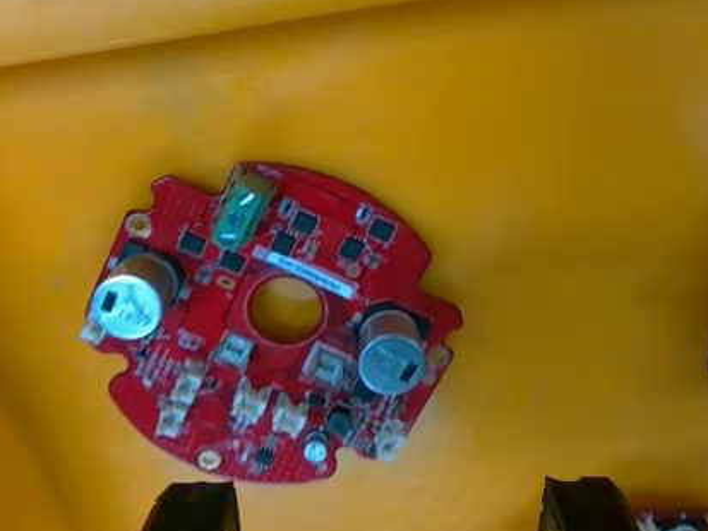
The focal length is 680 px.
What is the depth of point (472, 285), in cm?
17.7
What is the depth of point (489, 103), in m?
0.157
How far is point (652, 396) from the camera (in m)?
0.192
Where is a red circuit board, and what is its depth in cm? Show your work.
Location: (316, 218)
Edge pixels: (108, 258), (432, 391)
Size in pixels = √((432 − 108)² + (391 − 258)²) = 350 px
Physical size ≈ 9.1 cm
Depth = focal length × physical size ÷ size in pixels = 680 × 9.1 ÷ 350 = 17.7 cm
